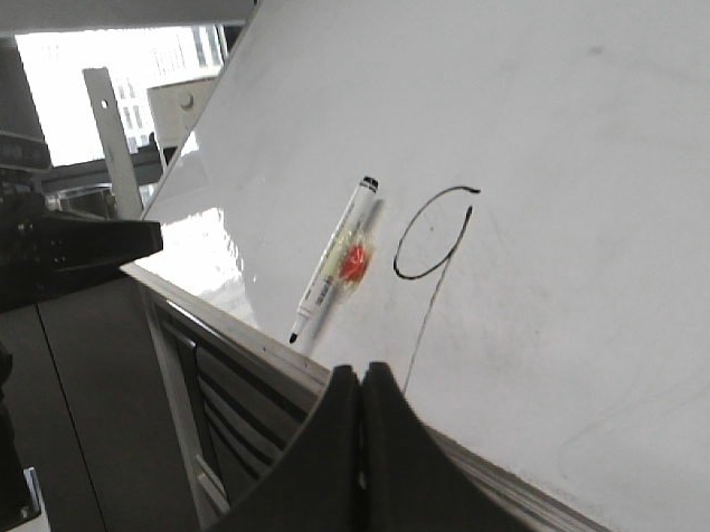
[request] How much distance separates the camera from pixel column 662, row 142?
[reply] 299 mm
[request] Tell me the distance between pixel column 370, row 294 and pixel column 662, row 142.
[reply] 208 mm
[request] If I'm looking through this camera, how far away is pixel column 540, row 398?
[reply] 278 mm
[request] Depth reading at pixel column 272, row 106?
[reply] 717 mm
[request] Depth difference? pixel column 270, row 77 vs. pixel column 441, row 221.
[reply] 380 mm
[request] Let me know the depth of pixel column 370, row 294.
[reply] 405 mm
